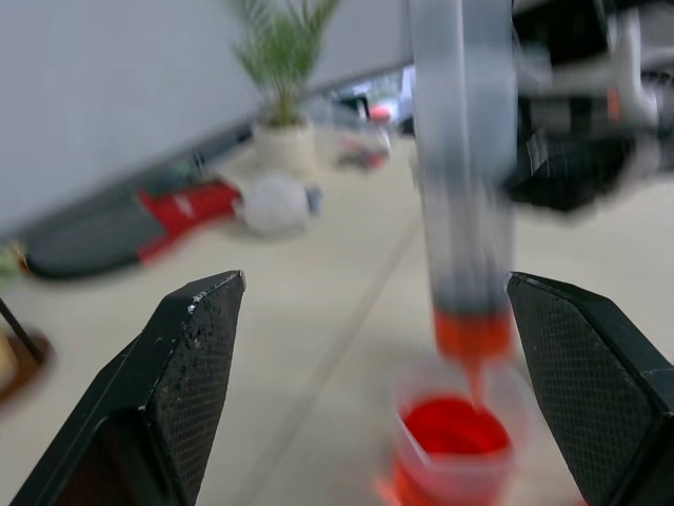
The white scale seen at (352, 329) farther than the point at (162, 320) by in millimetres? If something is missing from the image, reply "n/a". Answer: n/a
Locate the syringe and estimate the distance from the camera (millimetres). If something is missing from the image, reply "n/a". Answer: (469, 190), 150 mm
